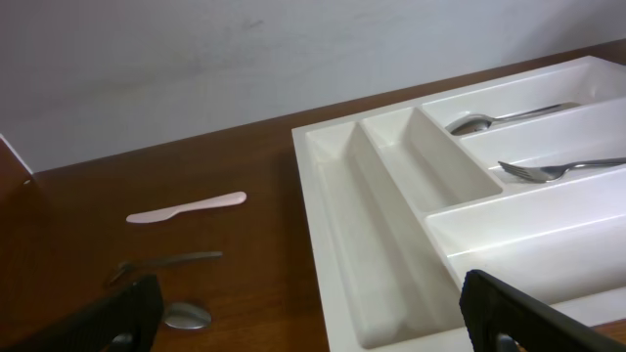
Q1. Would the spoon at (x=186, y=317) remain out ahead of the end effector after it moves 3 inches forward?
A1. Yes.

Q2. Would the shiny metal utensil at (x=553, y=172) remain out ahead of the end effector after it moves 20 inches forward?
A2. No.

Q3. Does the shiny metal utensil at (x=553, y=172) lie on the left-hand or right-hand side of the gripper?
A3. Confirmed: right.

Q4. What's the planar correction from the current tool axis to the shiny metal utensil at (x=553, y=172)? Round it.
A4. It's 26 centimetres right and 7 centimetres down.

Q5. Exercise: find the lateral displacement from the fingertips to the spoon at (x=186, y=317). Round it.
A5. Roughly 11 centimetres left for the spoon at (x=186, y=317).

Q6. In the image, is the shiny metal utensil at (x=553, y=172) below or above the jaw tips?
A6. The shiny metal utensil at (x=553, y=172) appears above the jaw tips in the image.

